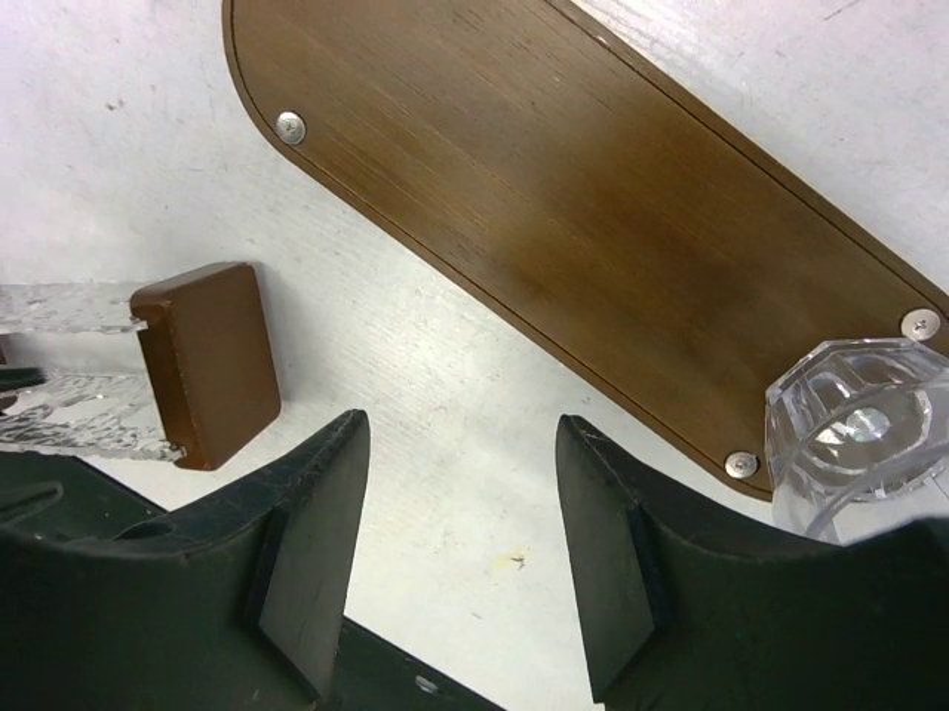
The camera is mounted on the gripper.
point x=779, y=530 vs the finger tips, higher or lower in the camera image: lower
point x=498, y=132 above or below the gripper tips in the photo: above
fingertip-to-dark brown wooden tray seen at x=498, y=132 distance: 4.3 inches
